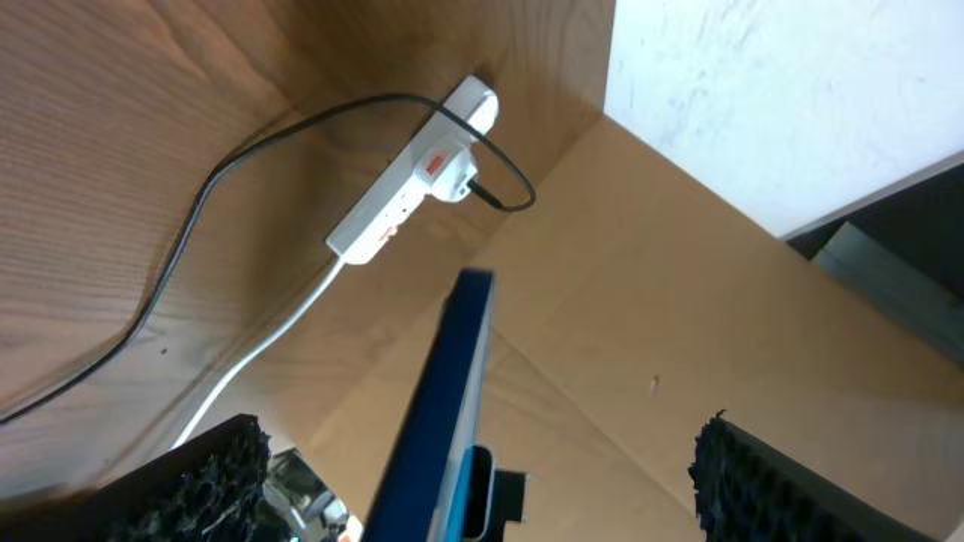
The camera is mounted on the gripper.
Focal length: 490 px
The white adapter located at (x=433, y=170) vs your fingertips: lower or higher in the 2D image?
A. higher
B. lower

A. higher

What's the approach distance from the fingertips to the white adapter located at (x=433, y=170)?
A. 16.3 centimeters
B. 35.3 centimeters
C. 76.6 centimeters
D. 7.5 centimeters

B. 35.3 centimeters

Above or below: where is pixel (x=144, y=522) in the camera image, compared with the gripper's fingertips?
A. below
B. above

A. below

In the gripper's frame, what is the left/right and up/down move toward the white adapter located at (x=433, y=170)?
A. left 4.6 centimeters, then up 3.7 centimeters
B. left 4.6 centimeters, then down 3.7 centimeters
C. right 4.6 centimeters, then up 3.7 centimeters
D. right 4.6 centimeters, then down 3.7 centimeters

B. left 4.6 centimeters, then down 3.7 centimeters

